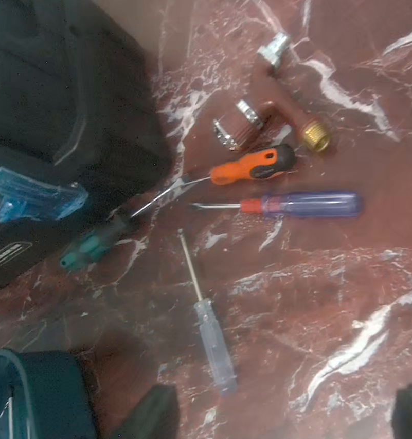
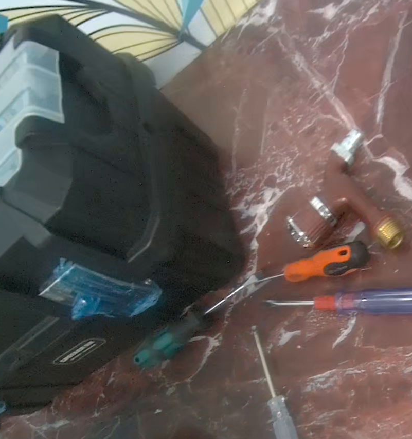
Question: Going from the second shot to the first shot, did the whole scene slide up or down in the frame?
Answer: Up

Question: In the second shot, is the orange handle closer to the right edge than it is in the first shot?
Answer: Yes

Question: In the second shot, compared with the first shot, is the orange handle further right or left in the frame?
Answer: Right

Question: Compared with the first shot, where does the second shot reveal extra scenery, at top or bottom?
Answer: Top

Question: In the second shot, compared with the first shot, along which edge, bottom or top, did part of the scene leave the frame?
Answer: Bottom

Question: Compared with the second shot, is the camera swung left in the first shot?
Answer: No

